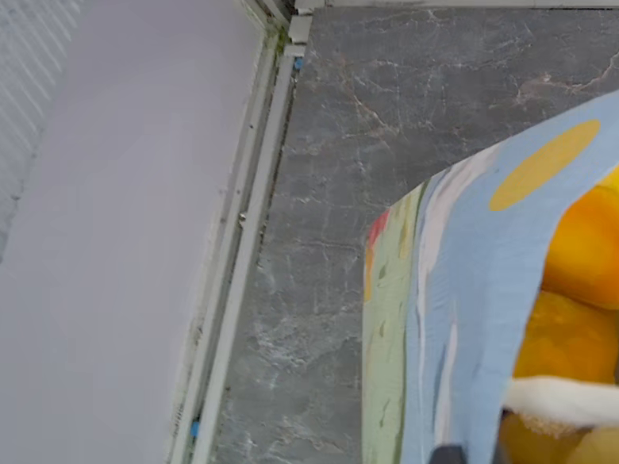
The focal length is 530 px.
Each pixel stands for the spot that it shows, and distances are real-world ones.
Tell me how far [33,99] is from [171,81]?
0.308m

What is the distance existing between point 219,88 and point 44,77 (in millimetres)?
353

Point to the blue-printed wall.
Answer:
(510,232)

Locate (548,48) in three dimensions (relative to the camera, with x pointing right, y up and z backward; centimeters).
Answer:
(19.0, 13.8, -38.9)

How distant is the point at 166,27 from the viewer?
1.447 feet

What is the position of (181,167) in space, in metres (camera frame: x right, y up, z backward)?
(-0.097, 0.052, -0.479)

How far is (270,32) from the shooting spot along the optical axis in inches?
21.02

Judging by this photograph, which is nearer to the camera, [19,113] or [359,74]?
[19,113]

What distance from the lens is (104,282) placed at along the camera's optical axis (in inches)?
16.97

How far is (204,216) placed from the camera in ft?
1.672

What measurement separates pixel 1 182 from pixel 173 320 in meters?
0.345

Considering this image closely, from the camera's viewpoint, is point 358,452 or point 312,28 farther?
point 312,28

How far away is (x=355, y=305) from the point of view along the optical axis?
41.4 centimetres

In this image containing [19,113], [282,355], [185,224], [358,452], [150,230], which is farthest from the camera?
[185,224]

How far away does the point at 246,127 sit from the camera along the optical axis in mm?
531

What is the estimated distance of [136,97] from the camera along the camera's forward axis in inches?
16.90

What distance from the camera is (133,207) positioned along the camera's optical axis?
44.3 cm

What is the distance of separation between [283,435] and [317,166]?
18.9 centimetres
